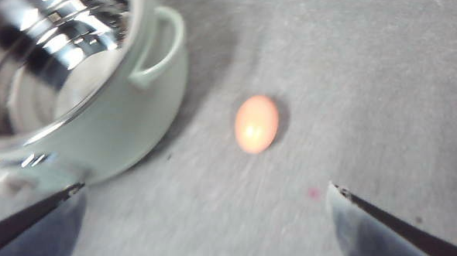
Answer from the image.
The egg at pixel x=255, y=124 sideways from the fingers: how far? Use mm.

40 to the right

Tell me whether the jaws would still fall short of the egg at pixel x=255, y=124 once pushed 450 mm along their axis.

No.

